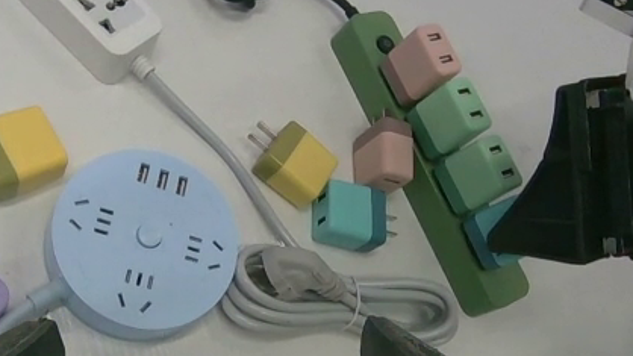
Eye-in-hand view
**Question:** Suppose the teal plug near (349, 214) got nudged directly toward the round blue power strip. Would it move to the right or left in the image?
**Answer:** Left.

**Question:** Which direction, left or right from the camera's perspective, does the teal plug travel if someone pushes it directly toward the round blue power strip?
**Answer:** Left.

